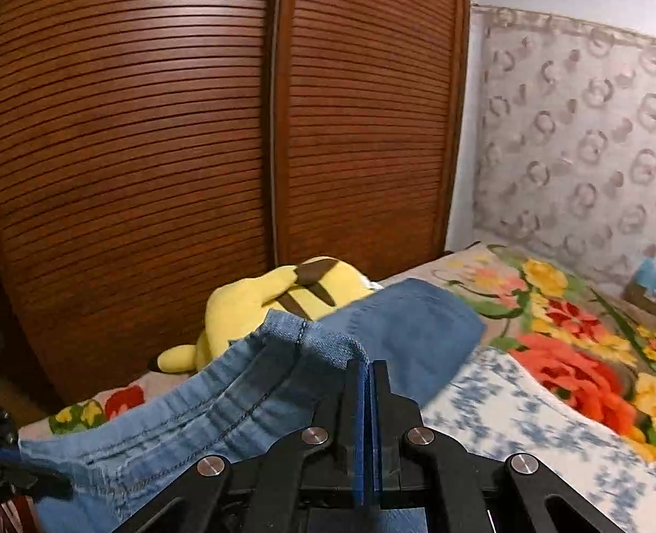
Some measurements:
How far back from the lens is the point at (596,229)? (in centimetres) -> It's 148.3 centimetres away.
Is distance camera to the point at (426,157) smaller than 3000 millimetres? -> yes
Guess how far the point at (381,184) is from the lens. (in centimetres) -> Roughly 99.8 centimetres.
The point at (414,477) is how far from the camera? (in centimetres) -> 7.0 centimetres.
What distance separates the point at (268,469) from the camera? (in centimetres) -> Maybe 7.1 centimetres.
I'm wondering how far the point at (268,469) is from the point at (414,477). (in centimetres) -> Roughly 3.6 centimetres in a straight line.
